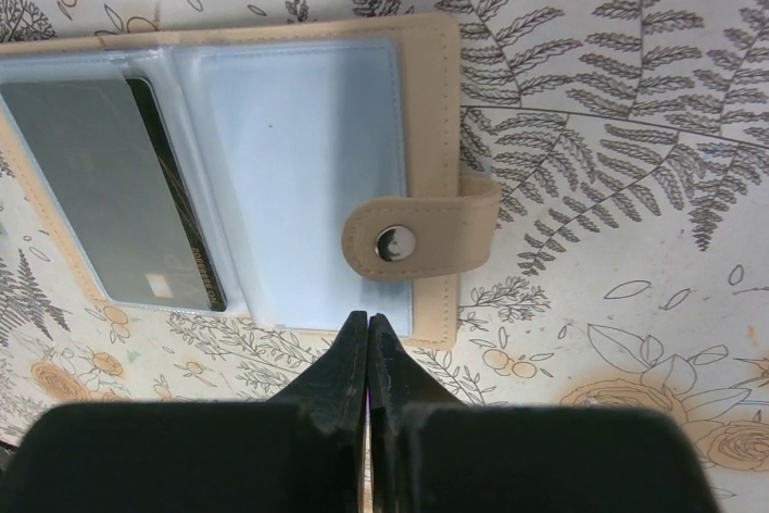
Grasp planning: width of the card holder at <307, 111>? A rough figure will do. I'd put it at 0.10 m.
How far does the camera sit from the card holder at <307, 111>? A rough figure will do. Around 0.12 m.
